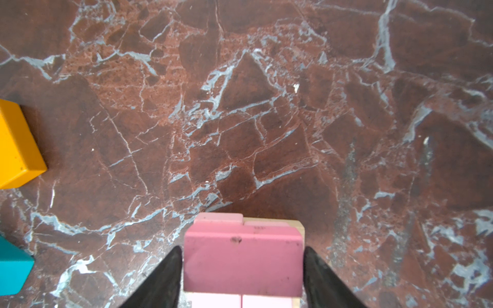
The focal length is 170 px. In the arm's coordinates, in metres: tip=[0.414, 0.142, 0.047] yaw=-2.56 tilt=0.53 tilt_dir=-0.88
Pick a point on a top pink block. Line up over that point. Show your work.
Top pink block: at (242, 263)
Spot straight below the gripper: (238, 254)
Error right in the image ≈ 0.002 m
Error up in the image ≈ -0.001 m
Image right, in the arm's axes = (cos(yaw), sin(yaw)) = (cos(-2.56), sin(-2.56)) = (-0.836, -0.549)
Image up, in the arm's axes = (-sin(yaw), cos(yaw)) = (0.549, -0.836)
Move = error right * image right + error up * image up = 0.002 * (-0.836, -0.549) + (-0.001) * (0.549, -0.836) = (-0.002, 0.000) m
Goal = tip + move = (0.414, 0.142) + (-0.002, 0.000) = (0.412, 0.142) m
Distance to move = sqrt((-0.002)^2 + 0.000^2) = 0.002 m
Lined up to begin with (within 0.02 m)? 0.002 < 0.02, so yes
